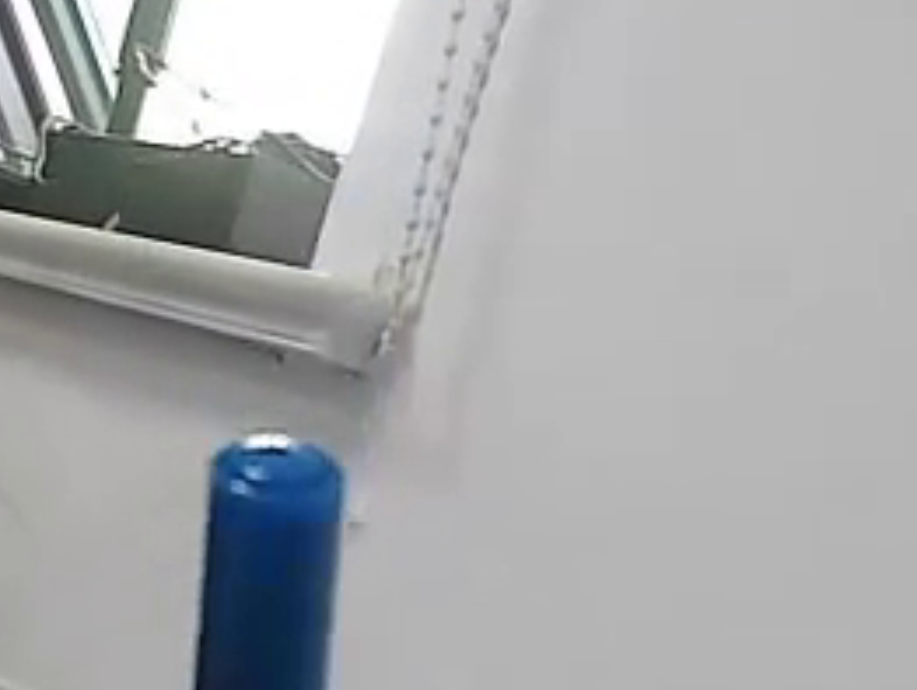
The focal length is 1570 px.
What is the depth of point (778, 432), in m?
0.46
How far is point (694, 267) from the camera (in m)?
0.49
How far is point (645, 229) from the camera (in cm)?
51.0
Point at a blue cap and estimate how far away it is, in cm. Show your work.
Location: (264, 632)
Edge pixels: (199, 619), (332, 632)
Span in pixels = √((332 − 199)² + (632 − 619)²) = 134 px
True span ≈ 1.1 cm
Distance = focal length × true span / span in pixels = 1570 × 1.1 / 134 = 12.9 cm
